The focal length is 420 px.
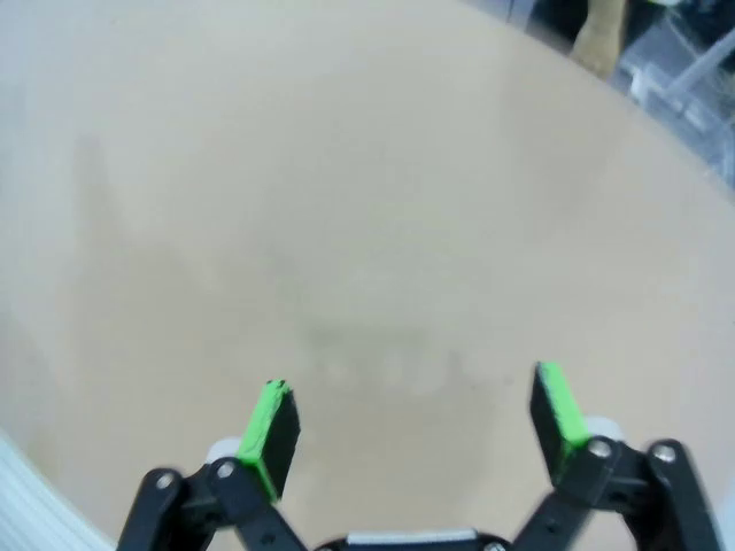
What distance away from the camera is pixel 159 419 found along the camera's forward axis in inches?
10.54

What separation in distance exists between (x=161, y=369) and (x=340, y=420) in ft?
0.456

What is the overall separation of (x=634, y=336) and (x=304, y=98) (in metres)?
0.374

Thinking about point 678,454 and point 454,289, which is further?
point 454,289

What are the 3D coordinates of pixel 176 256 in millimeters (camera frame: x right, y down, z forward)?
(-150, -21, 300)

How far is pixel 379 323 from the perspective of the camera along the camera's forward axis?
30.4cm

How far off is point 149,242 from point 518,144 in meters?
0.339

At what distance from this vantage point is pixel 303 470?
270 millimetres

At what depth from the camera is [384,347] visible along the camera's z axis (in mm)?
299

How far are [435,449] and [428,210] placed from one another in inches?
7.36

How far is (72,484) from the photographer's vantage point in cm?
24.2

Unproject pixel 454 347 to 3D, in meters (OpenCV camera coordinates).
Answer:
(0.065, 0.048, 0.304)

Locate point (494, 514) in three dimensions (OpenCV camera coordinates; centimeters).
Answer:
(9.7, 17.8, 27.3)

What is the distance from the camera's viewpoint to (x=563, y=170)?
1.177 ft

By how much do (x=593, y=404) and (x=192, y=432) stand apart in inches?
12.59

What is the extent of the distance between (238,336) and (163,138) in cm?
19.4

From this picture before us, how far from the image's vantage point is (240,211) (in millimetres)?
315

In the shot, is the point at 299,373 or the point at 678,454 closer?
the point at 678,454

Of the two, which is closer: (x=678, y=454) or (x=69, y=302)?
(x=678, y=454)

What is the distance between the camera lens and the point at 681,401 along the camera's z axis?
1.028 feet

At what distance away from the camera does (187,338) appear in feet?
0.938
